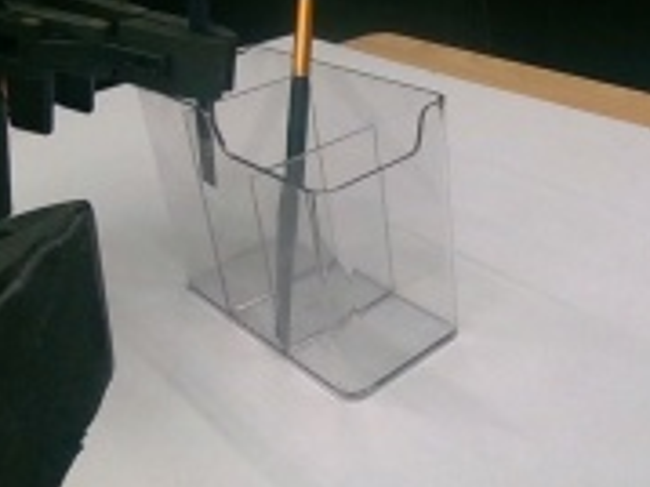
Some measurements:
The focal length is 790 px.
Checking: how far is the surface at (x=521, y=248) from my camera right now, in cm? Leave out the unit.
37.2
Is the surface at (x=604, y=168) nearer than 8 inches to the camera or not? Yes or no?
no
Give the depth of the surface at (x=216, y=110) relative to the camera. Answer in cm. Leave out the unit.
31.8
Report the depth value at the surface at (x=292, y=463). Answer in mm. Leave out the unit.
276
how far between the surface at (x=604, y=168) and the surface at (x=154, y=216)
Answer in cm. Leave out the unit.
25.4
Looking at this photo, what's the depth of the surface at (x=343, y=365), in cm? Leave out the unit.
29.0
